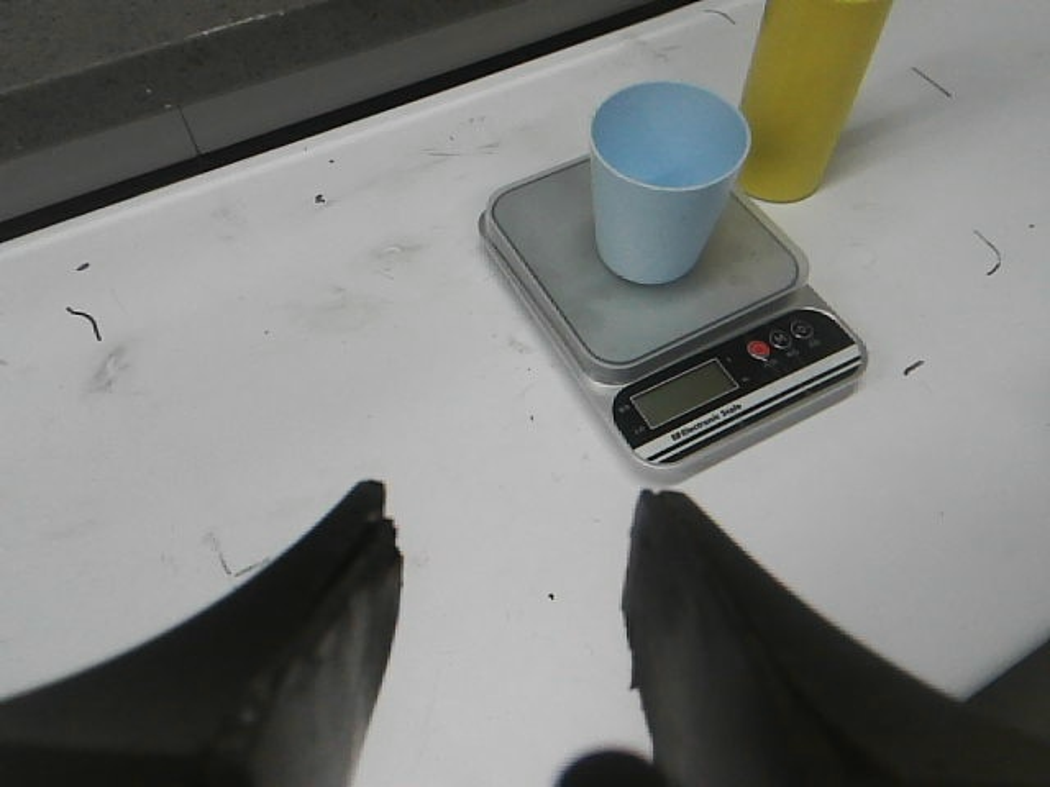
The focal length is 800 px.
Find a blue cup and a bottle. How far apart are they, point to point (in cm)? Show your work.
Blue cup: at (668, 140), depth ≈ 42.1 cm
Bottle: at (814, 48), depth ≈ 43.4 cm
Gap across the image ≈ 9.5 cm
Depth gap = 43.4 − 42.1 = 1.3 cm
Total distance = √(gap across the image² + depth gap²) = √(9.5² + 1.3²) = 9.6 cm
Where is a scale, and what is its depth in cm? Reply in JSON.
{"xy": [698, 364], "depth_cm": 42.5}
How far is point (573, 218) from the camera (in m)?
0.465
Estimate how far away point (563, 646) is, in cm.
36.4
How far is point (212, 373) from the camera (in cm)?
45.1
